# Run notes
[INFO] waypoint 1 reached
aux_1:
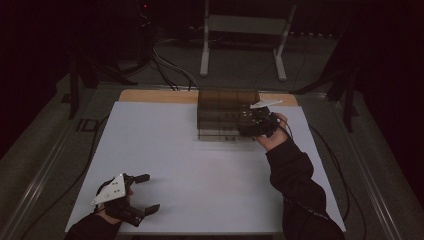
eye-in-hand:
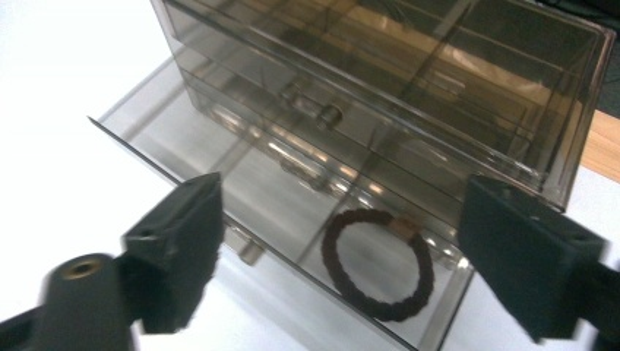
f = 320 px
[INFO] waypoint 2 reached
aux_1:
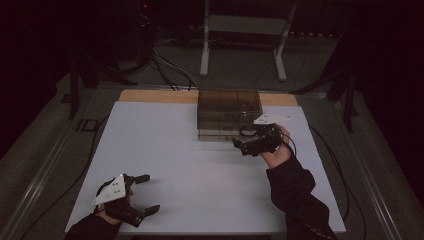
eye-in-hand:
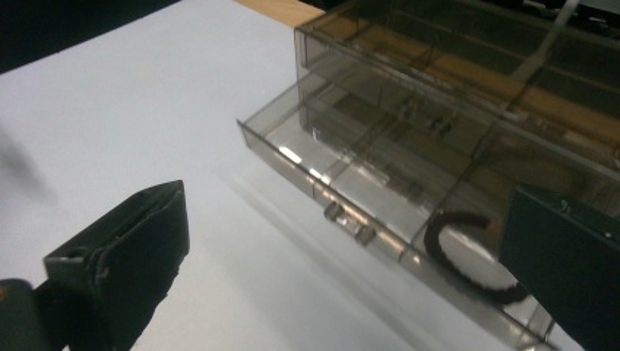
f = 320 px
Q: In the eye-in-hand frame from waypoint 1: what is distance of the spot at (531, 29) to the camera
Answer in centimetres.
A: Close to 20.0 cm.
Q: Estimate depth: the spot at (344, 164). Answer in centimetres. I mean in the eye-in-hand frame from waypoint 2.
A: That's 28.9 cm.
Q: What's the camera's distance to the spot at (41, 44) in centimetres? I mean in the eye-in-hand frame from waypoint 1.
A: Its depth is about 30.2 cm.
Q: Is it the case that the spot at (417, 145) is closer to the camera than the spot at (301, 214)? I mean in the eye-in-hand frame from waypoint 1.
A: Yes
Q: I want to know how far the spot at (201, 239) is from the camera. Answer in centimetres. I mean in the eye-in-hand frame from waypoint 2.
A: About 24.9 cm from the camera.
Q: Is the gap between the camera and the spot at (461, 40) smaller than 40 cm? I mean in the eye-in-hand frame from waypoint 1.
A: Yes
